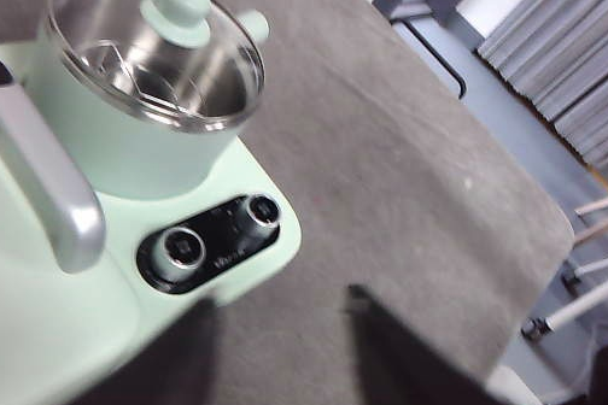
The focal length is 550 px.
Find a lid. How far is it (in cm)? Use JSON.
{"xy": [139, 33], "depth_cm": 37.8}
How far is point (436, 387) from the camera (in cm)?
8.0
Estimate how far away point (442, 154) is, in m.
0.79
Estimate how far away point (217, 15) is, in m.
0.43
